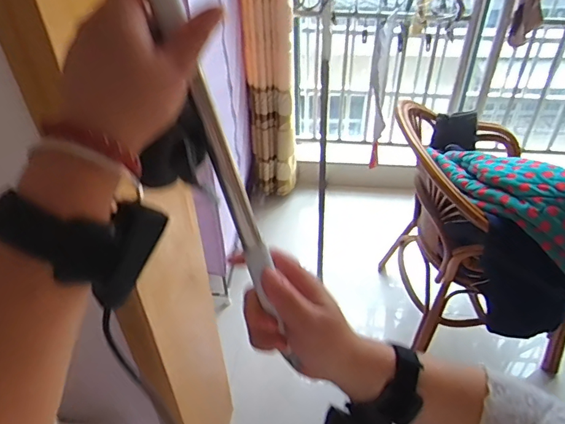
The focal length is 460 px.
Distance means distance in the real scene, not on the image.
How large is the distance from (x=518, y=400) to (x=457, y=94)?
100.36 inches

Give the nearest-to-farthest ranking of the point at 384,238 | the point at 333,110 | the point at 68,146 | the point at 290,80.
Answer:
the point at 68,146, the point at 290,80, the point at 384,238, the point at 333,110

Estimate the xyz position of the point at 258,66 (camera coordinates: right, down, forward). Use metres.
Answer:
(-0.104, -0.646, 2.045)

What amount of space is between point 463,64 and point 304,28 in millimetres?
880

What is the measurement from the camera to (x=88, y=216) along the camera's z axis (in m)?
0.252

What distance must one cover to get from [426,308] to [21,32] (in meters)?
1.529

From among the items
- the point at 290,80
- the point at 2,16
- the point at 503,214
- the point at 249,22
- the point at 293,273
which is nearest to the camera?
the point at 293,273

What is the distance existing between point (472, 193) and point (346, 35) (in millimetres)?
1389

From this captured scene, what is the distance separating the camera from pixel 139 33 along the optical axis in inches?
10.19

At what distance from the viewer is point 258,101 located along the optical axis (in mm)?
2168

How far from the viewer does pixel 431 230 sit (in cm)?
149.0

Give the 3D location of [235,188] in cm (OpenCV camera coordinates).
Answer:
(-3.4, -1.7, 33.1)

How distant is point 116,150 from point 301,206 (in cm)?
253.7

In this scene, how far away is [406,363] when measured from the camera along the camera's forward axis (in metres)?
0.377

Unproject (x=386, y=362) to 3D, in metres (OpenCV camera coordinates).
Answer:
(0.086, 0.125, 0.377)

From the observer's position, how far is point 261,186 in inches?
98.42

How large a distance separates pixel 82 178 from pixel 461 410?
34.2cm

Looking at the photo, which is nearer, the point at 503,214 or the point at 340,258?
the point at 503,214

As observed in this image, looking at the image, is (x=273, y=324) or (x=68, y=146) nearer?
(x=68, y=146)

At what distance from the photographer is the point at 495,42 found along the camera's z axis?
2457 mm

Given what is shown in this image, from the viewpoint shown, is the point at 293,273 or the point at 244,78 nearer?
the point at 293,273

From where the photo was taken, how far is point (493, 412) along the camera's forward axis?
37.2 centimetres

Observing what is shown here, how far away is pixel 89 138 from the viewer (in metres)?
0.245
